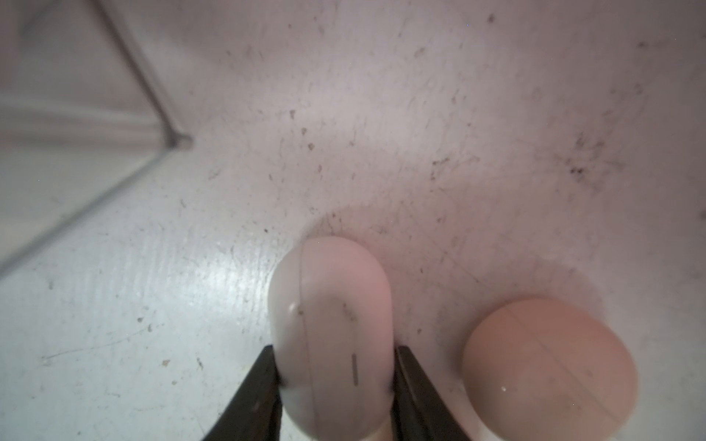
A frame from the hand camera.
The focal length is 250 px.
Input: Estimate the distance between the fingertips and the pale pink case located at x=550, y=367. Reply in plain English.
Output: Measured at the fingertips, my distance to the pale pink case located at x=550, y=367 is 6.7 centimeters.
